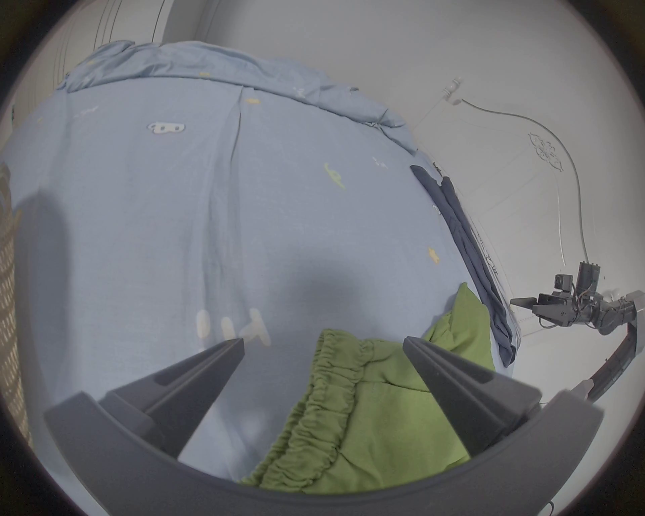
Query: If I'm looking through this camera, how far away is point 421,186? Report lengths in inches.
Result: 18.3 in.
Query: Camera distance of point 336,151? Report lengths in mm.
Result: I'd say 282 mm.
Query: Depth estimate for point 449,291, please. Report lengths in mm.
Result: 260 mm.
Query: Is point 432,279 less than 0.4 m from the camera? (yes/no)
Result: yes
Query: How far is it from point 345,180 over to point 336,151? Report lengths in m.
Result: About 0.083 m, straight-line.
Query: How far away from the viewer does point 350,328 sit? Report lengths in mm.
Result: Estimated at 139 mm.
